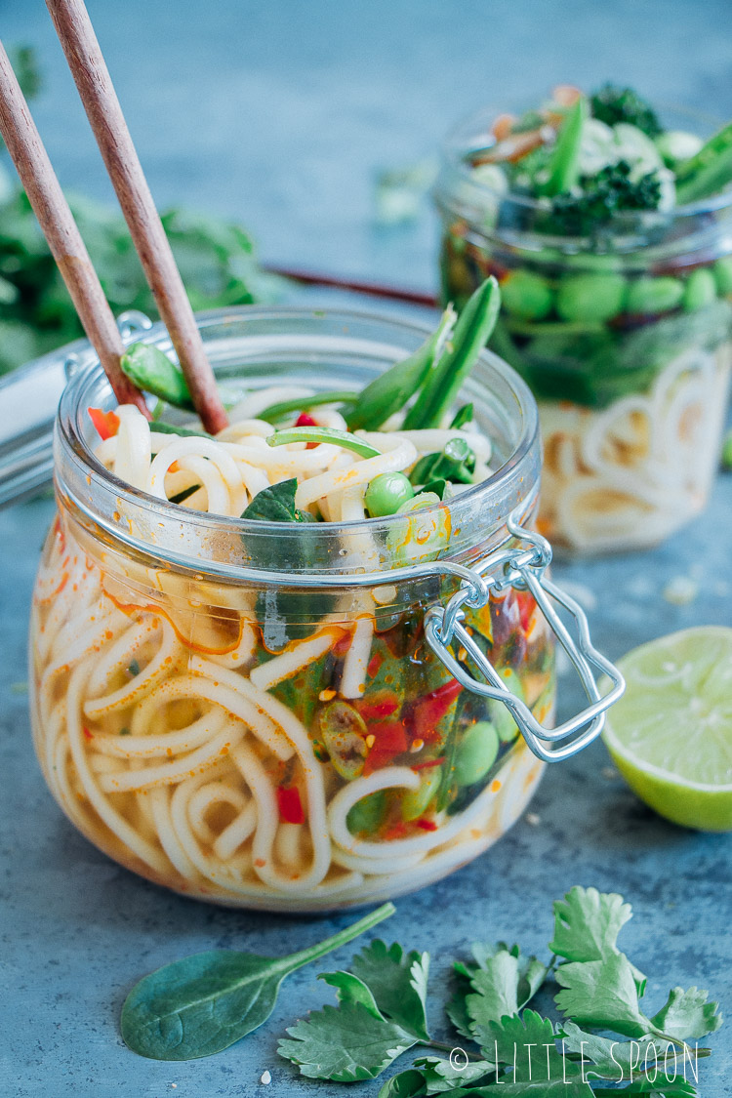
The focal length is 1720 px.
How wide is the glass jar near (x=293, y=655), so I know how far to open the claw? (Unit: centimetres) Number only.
12.0

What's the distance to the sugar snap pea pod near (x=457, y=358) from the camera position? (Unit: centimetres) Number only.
38.9

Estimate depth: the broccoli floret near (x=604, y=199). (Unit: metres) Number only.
0.469

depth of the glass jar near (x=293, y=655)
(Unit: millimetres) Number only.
346

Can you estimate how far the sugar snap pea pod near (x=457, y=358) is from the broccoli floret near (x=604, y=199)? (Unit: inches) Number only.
4.1

